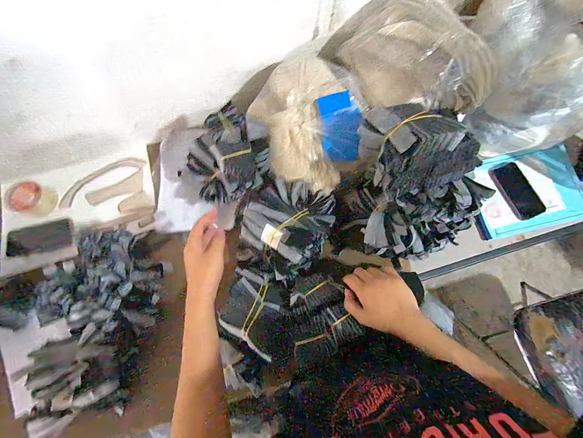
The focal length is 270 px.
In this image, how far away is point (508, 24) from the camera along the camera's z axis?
23.78 inches

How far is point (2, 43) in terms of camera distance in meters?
0.541

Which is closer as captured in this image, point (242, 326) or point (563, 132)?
point (242, 326)

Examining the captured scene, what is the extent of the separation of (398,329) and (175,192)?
0.618 metres

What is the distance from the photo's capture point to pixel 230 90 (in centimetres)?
70.2

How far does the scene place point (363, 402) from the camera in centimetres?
33.3

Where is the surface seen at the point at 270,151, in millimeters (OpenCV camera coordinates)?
(-48, -152, 609)

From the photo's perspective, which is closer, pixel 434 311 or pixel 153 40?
pixel 434 311

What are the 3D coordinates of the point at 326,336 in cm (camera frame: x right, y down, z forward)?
(6.5, 21.8, 50.4)

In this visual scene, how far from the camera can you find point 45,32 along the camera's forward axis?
57.0 cm

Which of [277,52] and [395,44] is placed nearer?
[395,44]

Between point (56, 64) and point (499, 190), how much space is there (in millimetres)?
1128

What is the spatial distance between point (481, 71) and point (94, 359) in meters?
0.985

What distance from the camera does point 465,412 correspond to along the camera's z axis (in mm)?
272

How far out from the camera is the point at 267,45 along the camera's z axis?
64.1 centimetres

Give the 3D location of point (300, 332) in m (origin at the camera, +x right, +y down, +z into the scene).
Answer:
(0.017, 0.219, 0.524)

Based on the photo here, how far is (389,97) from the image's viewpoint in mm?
602

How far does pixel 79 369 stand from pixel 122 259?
267 millimetres

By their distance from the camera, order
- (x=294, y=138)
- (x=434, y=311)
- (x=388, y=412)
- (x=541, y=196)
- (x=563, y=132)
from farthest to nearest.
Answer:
(x=541, y=196), (x=563, y=132), (x=294, y=138), (x=434, y=311), (x=388, y=412)

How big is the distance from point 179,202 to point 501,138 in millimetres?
837

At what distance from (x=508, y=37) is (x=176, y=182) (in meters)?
0.875

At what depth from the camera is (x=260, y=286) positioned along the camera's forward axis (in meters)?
0.573

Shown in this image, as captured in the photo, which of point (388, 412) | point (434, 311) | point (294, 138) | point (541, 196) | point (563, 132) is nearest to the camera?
point (388, 412)
